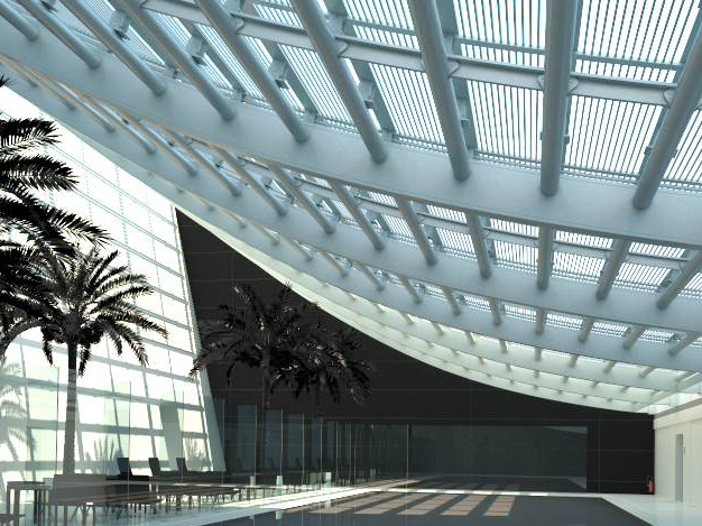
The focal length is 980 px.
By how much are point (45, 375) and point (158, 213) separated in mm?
28860

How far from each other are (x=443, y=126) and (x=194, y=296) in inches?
1409

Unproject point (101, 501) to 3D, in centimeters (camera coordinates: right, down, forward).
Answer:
(-425, 403, 1603)

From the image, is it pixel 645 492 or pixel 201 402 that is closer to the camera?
pixel 201 402

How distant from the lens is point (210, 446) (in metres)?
21.9

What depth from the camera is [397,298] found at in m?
23.6

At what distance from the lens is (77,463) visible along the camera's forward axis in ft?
50.0

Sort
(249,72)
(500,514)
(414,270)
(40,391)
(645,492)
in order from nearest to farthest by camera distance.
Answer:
(249,72) < (40,391) < (414,270) < (500,514) < (645,492)

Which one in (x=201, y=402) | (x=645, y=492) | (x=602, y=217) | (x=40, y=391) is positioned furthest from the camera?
(x=645, y=492)

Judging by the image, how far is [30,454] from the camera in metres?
13.8

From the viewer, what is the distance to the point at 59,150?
3379 centimetres

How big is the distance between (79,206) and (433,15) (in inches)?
1125

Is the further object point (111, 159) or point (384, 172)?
point (111, 159)

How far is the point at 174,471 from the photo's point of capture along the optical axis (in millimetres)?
19516

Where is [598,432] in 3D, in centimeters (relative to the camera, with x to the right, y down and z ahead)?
(1003, 691, 4016)

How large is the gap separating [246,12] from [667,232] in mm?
4923

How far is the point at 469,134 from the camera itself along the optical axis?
10974 mm

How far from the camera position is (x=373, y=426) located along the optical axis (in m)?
40.5

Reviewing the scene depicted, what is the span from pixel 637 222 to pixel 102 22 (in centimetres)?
596

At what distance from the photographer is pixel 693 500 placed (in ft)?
98.7

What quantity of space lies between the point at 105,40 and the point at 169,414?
10.3 m

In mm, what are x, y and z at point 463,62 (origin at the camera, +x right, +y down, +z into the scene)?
(898, -1599, 8460)

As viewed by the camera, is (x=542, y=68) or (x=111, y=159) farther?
(x=111, y=159)
